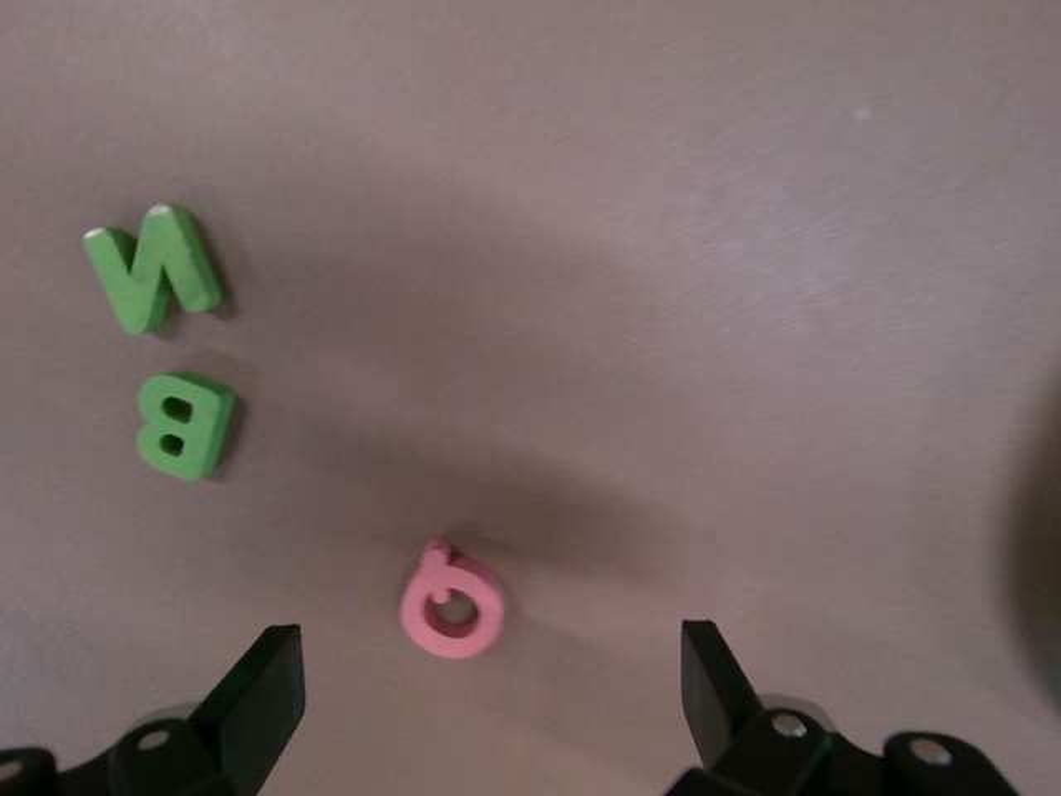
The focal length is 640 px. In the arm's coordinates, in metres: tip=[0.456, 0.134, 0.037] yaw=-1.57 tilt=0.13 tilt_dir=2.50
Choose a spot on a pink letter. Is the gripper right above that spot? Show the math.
Pink letter: pixel (450, 604)
Going straight down, the gripper lands at: (509, 558)
Gap right in the image ≈ -0.019 m
Gap up in the image ≈ -0.016 m
Image right, in the arm's axes = (cos(yaw), sin(yaw)) = (cos(-1.57), sin(-1.57)) = (0.001, -1.000)
Image up, in the arm's axes = (-sin(yaw), cos(yaw)) = (1.000, 0.001)
Move = gap right * image right + gap up * image up = -0.019 * (0.001, -1.000) + (-0.016) * (1.000, 0.001) = (-0.016, 0.019) m
Target = tip + move = (0.456, 0.134) + (-0.016, 0.019) = (0.440, 0.153) m
Length of the move = sqrt((-0.016)^2 + 0.019^2) = 0.025 m
Lined up (within 0.02 m)? 0.025 >= 0.02, so no
